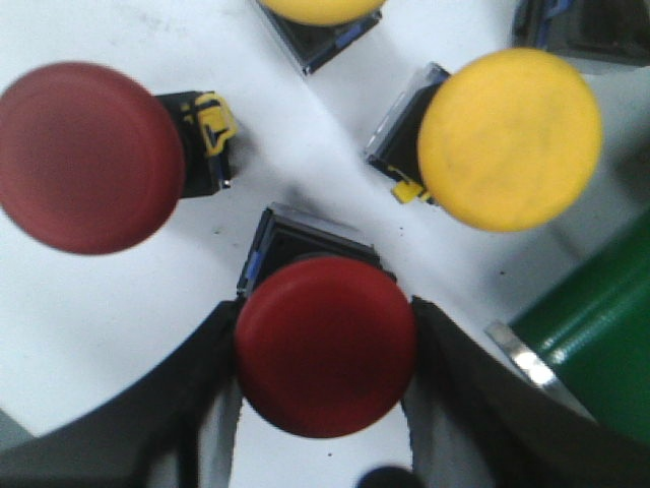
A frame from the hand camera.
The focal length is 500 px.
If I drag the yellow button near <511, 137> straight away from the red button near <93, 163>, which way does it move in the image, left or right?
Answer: right
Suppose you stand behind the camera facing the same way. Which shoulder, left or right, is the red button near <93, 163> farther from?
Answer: right
